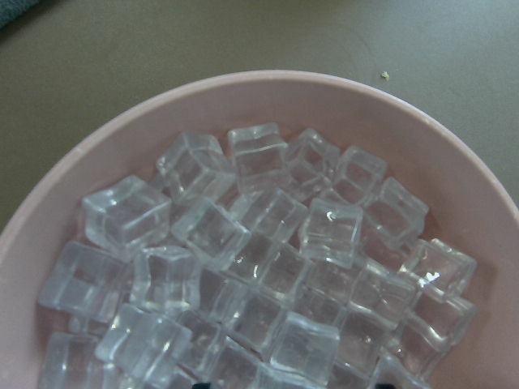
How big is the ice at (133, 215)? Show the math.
Actual size ≈ 3.2 cm
Opposite edges: (88, 237), (169, 199)
Size in the image = √((169 - 88)² + (237 - 199)²) = 89 px
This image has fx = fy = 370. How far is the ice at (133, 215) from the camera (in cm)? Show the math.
Depth = focal length × actual size / size in the image = 370 × 3.2 / 89 = 13.3 cm
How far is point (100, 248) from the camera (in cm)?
13.9
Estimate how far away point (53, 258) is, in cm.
13.1
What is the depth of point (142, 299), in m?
0.145
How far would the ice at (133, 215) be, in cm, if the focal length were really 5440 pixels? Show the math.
Depth = focal length × actual size / size in the image = 5440 × 3.2 / 89 = 195.6 cm
